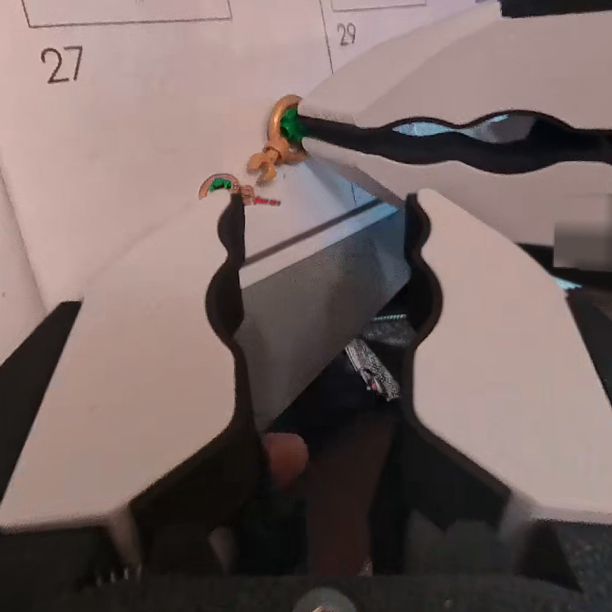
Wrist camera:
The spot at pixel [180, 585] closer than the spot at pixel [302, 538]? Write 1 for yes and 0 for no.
1
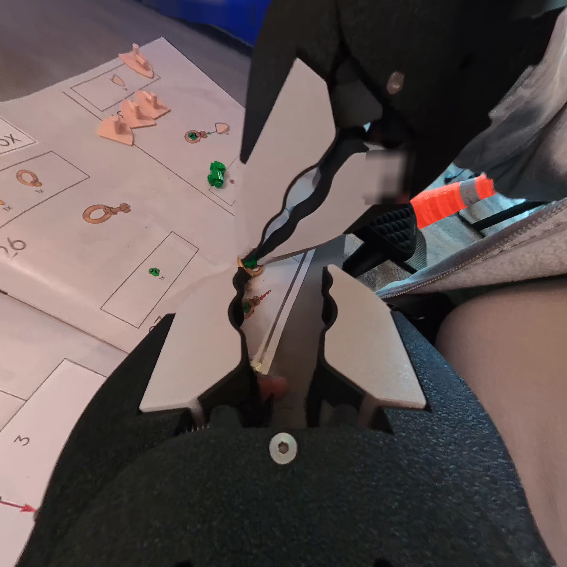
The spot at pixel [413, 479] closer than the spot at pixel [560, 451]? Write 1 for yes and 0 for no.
1
